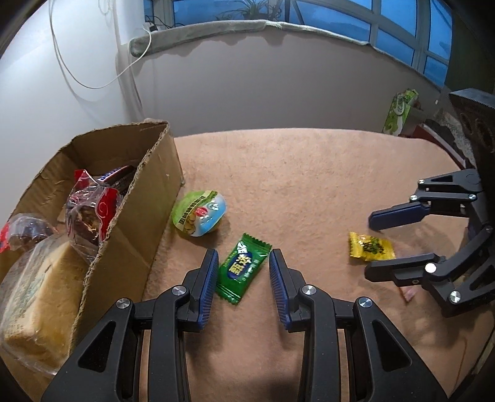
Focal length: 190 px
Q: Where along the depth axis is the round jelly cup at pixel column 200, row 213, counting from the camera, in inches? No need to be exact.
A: About 5in.
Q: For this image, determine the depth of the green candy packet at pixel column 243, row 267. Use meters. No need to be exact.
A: About 0.12m.
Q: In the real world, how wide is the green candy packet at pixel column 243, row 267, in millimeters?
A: About 23mm.
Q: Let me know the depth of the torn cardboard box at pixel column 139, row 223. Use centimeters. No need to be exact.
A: About 10cm.
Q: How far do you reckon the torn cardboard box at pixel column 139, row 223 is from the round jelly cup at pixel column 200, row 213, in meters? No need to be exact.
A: About 0.04m.
